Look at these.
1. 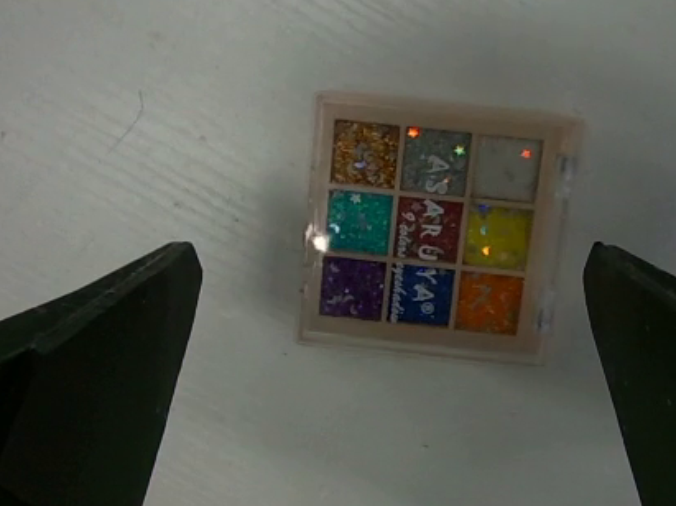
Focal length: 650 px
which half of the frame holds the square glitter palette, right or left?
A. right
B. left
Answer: A. right
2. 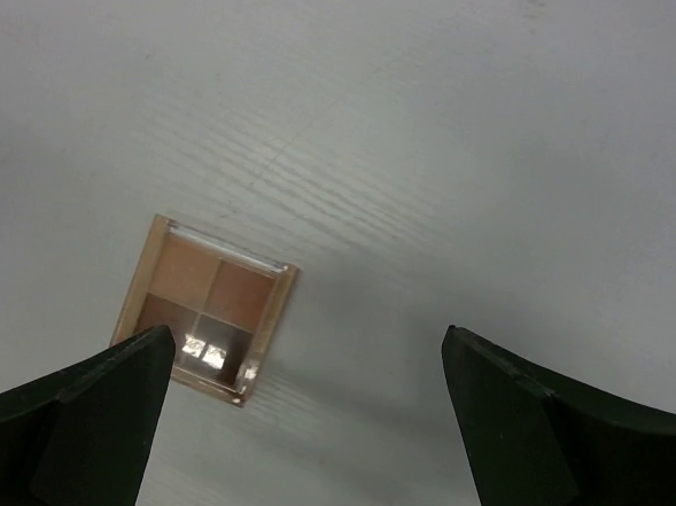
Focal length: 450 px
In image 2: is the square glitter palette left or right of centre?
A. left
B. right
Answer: A. left
